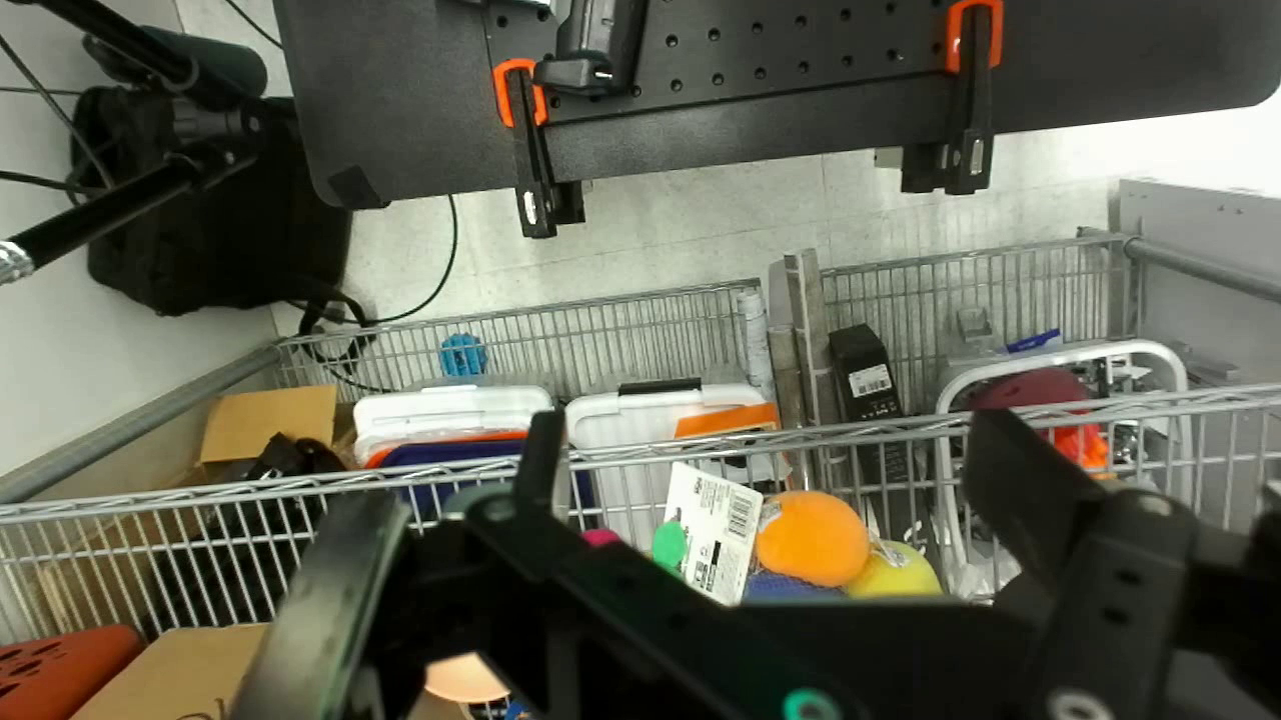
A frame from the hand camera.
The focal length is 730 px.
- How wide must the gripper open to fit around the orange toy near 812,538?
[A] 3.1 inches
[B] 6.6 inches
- [A] 3.1 inches
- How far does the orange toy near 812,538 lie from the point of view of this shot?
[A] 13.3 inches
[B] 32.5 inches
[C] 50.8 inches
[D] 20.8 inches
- [D] 20.8 inches
